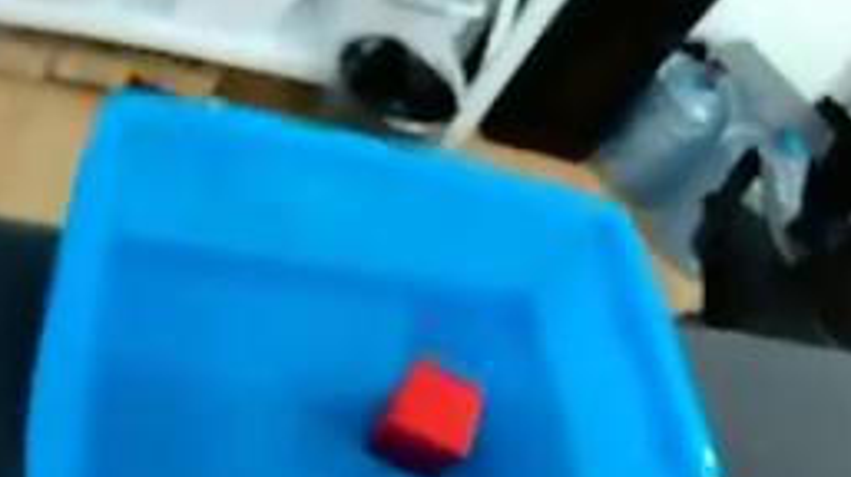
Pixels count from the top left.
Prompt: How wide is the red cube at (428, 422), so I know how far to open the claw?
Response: about 1.3 inches

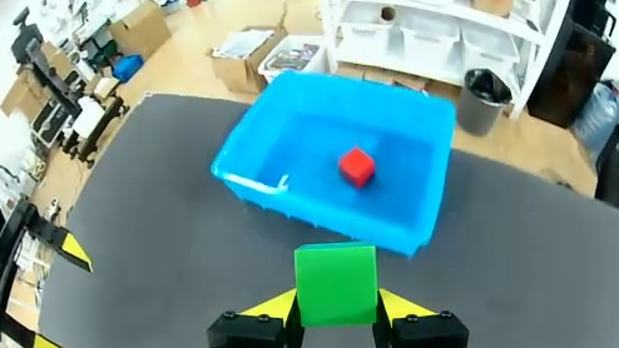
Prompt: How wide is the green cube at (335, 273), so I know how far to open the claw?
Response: about 1.2 inches

